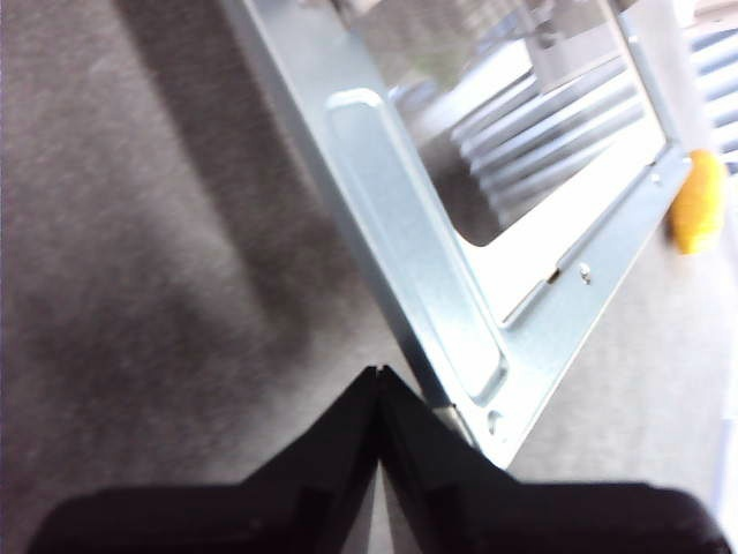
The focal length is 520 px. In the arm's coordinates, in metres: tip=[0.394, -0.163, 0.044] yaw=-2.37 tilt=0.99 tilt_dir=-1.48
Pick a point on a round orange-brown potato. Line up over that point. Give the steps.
Round orange-brown potato: at (700, 202)
Spot straight below the gripper: (382, 403)
Offset right in the picture ≈ 0.386 m
Offset up in the picture ≈ 0.199 m
Picture right, in the arm's axes = (cos(yaw), sin(yaw)) = (cos(-2.37), sin(-2.37)) = (-0.717, -0.697)
Picture up, in the arm's axes = (-sin(yaw), cos(yaw)) = (0.697, -0.717)
Move = offset right × picture right + offset up × picture up = 0.386 × (-0.717, -0.697) + 0.199 × (0.697, -0.717) = (-0.138, -0.412) m
Goal = tip + move = (0.394, -0.163) + (-0.138, -0.412) = (0.256, -0.575) m
Length of the move = √((-0.138)² + (-0.412)²) = 0.434 m
Lined up already (within 0.02 m)? 0.434 ≥ 0.02, so no
